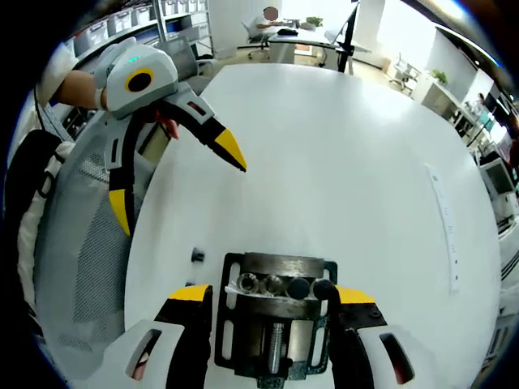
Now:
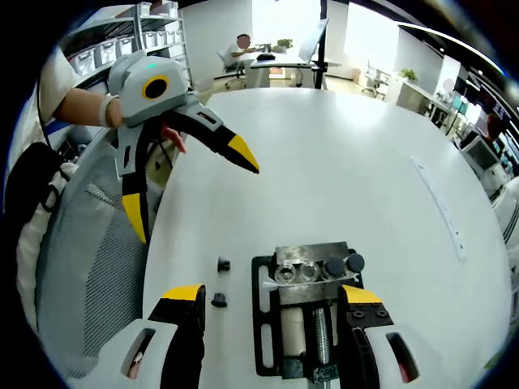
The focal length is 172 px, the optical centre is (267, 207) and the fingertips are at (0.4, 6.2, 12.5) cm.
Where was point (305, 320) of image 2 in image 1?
[263, 329]
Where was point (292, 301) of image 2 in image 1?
[251, 310]
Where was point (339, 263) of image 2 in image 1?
[304, 288]
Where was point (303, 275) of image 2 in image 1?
[265, 289]
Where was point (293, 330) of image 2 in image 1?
[251, 334]
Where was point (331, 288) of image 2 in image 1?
[293, 306]
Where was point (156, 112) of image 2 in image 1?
[145, 102]
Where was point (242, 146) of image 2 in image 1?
[230, 142]
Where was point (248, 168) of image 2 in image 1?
[235, 165]
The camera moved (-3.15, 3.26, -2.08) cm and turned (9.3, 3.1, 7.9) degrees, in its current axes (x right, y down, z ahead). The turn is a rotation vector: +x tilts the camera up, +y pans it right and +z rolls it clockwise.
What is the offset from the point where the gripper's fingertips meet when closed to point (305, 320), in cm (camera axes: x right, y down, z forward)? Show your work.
In image 1: (263, 329)
Lens distortion: too large to triangulate
Depth by eye ≈ 14.8 cm
Right of the camera ≈ 3.9 cm
Down from the camera ≈ 11.8 cm
From the fingertips = (right, down, depth) - fingertips = (3.9, 11.8, 14.8) - (0.4, 6.2, 12.5) = (3.5, 5.6, 2.3) cm
Between the fingers? no
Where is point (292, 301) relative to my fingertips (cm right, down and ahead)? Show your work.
In image 1: (251, 310)
Lens distortion: too large to triangulate
Depth by eye ≈ 14.3 cm
Right of the camera ≈ 2.3 cm
Down from the camera ≈ 8.9 cm
From the fingertips = (right, down, depth) - fingertips = (2.3, 8.9, 14.3) - (0.4, 6.2, 12.5) = (1.9, 2.7, 1.8) cm
Between the fingers? no
